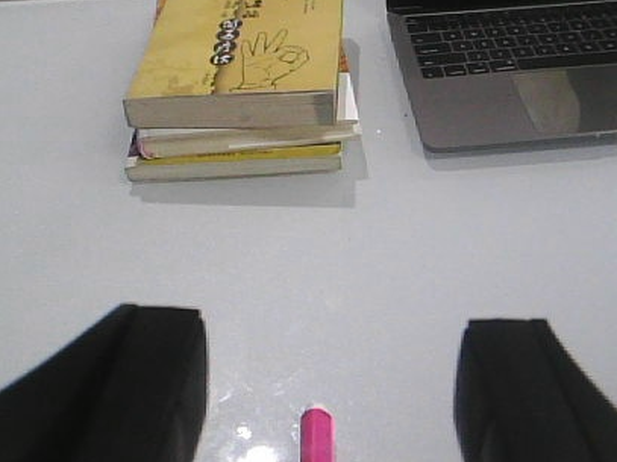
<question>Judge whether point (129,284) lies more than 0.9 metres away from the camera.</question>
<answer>no</answer>
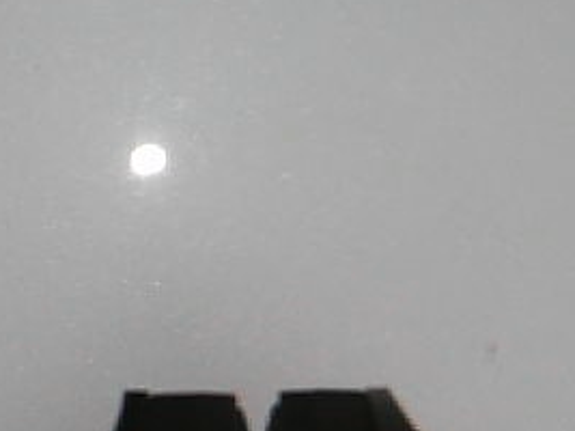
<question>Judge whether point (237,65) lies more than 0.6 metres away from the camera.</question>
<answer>no</answer>
